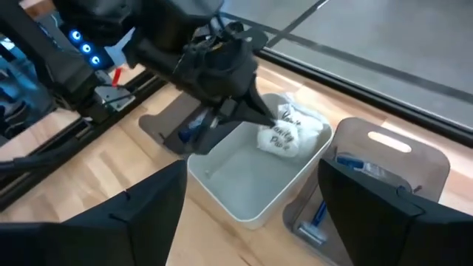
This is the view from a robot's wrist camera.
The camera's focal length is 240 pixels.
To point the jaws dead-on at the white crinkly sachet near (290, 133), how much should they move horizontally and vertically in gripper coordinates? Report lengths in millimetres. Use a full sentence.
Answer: To center the white crinkly sachet near (290, 133) on the tool axis, the gripper moves 77 millimetres right and 80 millimetres down.
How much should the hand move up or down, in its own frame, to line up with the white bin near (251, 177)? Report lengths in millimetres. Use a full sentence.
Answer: The gripper's vertical error to the white bin near (251, 177), expressed in its own frame, is 163 millimetres down.
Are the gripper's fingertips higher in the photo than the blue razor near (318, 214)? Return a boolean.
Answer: True.
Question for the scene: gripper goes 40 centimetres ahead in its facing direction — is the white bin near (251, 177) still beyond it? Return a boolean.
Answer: False
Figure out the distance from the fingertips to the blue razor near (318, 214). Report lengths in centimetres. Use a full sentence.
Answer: From the fingertips, the distance to the blue razor near (318, 214) comes to 28.8 centimetres.
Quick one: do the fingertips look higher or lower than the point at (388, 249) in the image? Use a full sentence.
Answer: In the image, the fingertips appear higher than the point at (388, 249).
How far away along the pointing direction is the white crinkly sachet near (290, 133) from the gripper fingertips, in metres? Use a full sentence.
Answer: Along the gripper's pointing direction, the white crinkly sachet near (290, 133) lies ahead of the fingertips by 0.261 metres.
